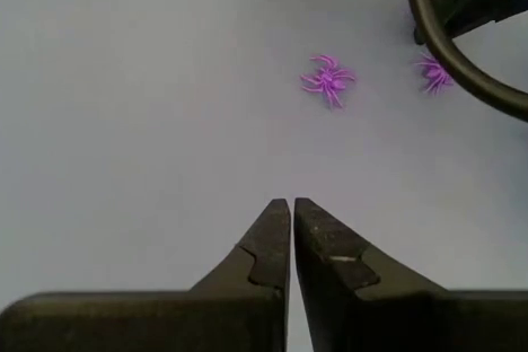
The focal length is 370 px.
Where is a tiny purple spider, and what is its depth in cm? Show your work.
Pixel: (439, 82)
Edges: (422, 61), (441, 90)
Size in pixels = sqrt((441 - 422)^2 + (90 - 61)^2) = 35 px
Physical size: about 2.2 cm
Distance from the camera = focal length * physical size / size in pixels = 370 * 2.2 / 35 = 23.3 cm
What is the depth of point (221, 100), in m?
0.20
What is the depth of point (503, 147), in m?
0.24
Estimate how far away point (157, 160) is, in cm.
19.8
